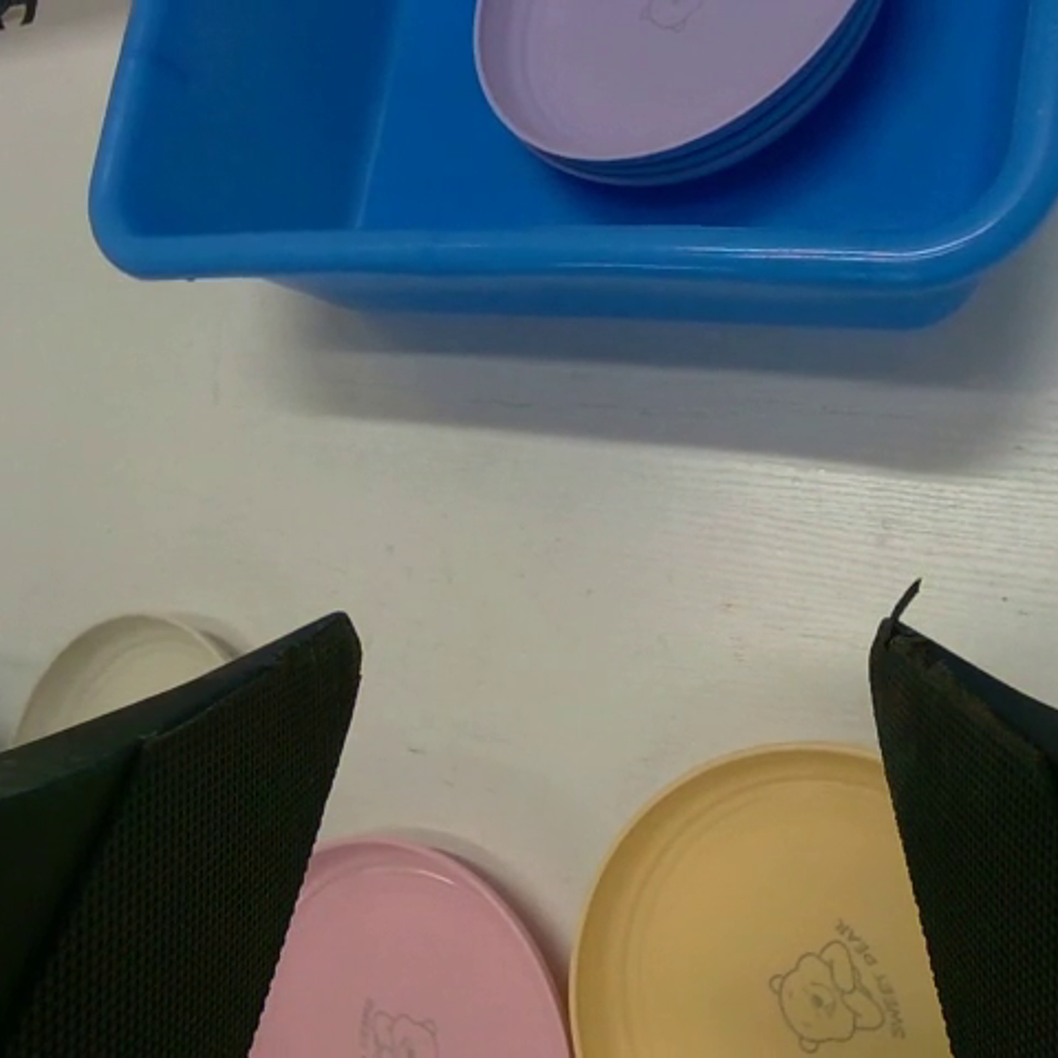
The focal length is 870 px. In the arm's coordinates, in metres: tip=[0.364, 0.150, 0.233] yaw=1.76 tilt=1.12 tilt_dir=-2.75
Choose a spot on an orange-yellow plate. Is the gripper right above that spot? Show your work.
Orange-yellow plate: pixel (752, 931)
Where the gripper would land: (842, 678)
Error right in the image ~ -0.039 m
Error up in the image ~ -0.101 m
Image right, in the arm's axes = (cos(yaw), sin(yaw)) = (cos(1.76), sin(1.76)) = (-0.188, 0.982)
Image up, in the arm's axes = (-sin(yaw), cos(yaw)) = (-0.982, -0.188)
Move = error right * image right + error up * image up = -0.039 * (-0.188, 0.982) + (-0.101) * (-0.982, -0.188) = (0.107, -0.019) m
Target = tip + move = (0.364, 0.150) + (0.107, -0.019) = (0.471, 0.131) m
Distance to move = sqrt(0.107**2 + (-0.019)**2) = 0.109 m
Lined up (within 0.02 m)? 0.109 >= 0.02, so no
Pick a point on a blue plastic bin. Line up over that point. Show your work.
Blue plastic bin: pixel (307, 144)
Where the gripper would land: (842, 678)
Error right in the image ~ -0.265 m
Error up in the image ~ 0.281 m
Image right, in the arm's axes = (cos(yaw), sin(yaw)) = (cos(1.76), sin(1.76)) = (-0.188, 0.982)
Image up, in the arm's axes = (-sin(yaw), cos(yaw)) = (-0.982, -0.188)
Move = error right * image right + error up * image up = -0.265 * (-0.188, 0.982) + 0.281 * (-0.982, -0.188) = (-0.226, -0.313) m
Target = tip + move = (0.364, 0.150) + (-0.226, -0.313) = (0.138, -0.163) m
Distance to move = sqrt((-0.226)**2 + (-0.313)**2) = 0.386 m
Lined up already (within 0.02 m)? 0.386 >= 0.02, so no
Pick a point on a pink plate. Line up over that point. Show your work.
Pink plate: pixel (406, 959)
Where the gripper would land: (842, 678)
Error right in the image ~ -0.207 m
Error up in the image ~ -0.130 m
Image right, in the arm's axes = (cos(yaw), sin(yaw)) = (cos(1.76), sin(1.76)) = (-0.188, 0.982)
Image up, in the arm's axes = (-sin(yaw), cos(yaw)) = (-0.982, -0.188)
Move = error right * image right + error up * image up = -0.207 * (-0.188, 0.982) + (-0.130) * (-0.982, -0.188) = (0.167, -0.179) m
Target = tip + move = (0.364, 0.150) + (0.167, -0.179) = (0.531, -0.029) m
Distance to move = sqrt(0.167**2 + (-0.179)**2) = 0.245 m
Lined up already (within 0.02 m)? 0.245 >= 0.02, so no
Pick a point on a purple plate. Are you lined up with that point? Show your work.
Purple plate: pixel (591, 78)
Where the gripper would land: (842, 678)
Error right in the image ~ -0.106 m
Error up in the image ~ 0.287 m
Image right, in the arm's axes = (cos(yaw), sin(yaw)) = (cos(1.76), sin(1.76)) = (-0.188, 0.982)
Image up, in the arm's axes = (-sin(yaw), cos(yaw)) = (-0.982, -0.188)
Move = error right * image right + error up * image up = -0.106 * (-0.188, 0.982) + 0.287 * (-0.982, -0.188) = (-0.262, -0.158) m
Target = tip + move = (0.364, 0.150) + (-0.262, -0.158) = (0.102, -0.008) m
Distance to move = sqrt((-0.262)**2 + (-0.158)**2) = 0.306 m
Lined up (within 0.02 m)? 0.306 >= 0.02, so no
